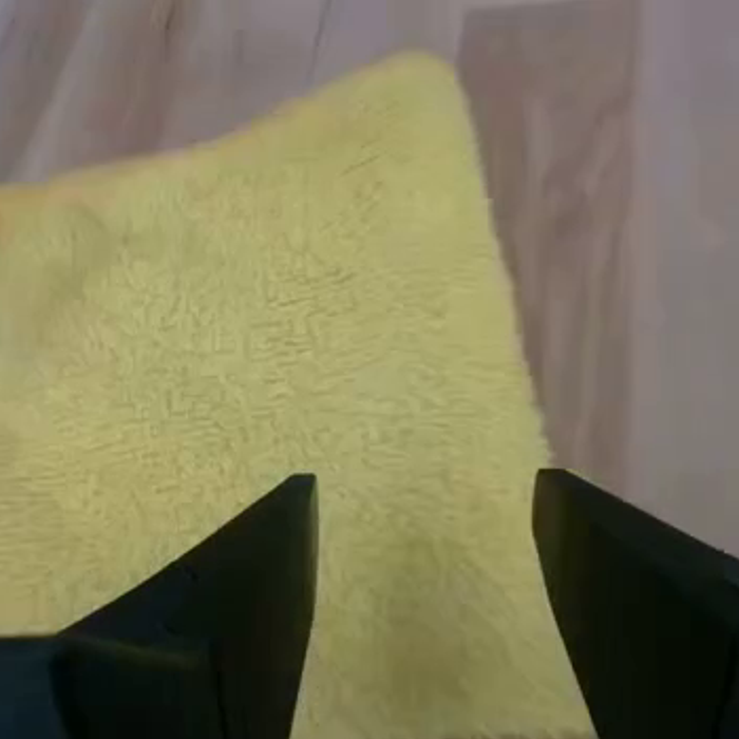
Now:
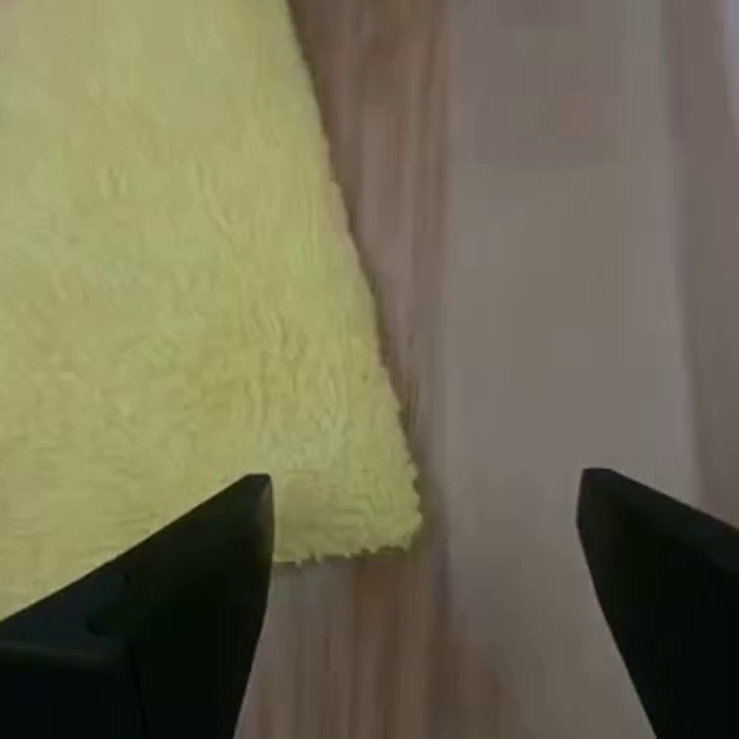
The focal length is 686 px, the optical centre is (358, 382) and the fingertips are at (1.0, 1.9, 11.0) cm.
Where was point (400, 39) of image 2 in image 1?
[587, 216]
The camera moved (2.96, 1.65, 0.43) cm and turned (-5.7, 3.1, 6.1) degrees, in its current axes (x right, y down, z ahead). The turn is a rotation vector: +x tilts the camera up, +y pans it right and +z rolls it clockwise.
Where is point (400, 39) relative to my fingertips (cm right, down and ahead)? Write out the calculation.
Match in image 1: (587, 216)
Lens distortion: small
Without the rotation = (587, 216) rotated by (5.7, -3.1, -6.1) degrees = (530, 123)
Disparity in x = 530 - 400 = 130 px
Pixels from centre = 530 - 358 = 172 px
Depth = (focal length * move right - pixels from centre * move ahead) / disparity = (686 * 2.96 - 172 * 0.43) / 130 = (2030.56 - 73.96) / 130 = 1956.6 / 130 = 15.1 cm
Right of the camera = (x - centre x) * depth / focal length = (400 - 358) * 15.1 / 686 = 0.9 cm
Down from the camera = (y - centre y) * depth / focal length = (39 - 382) * 15.1 / 686 = -7.5 cm
Offset = (right, down, depth) - fingertips = (0.9, -7.5, 15.1) - (1.0, 1.9, 11.0) = (-0.1, -9.4, 4.1) cm
Would the fingertips close on that exact spot? no
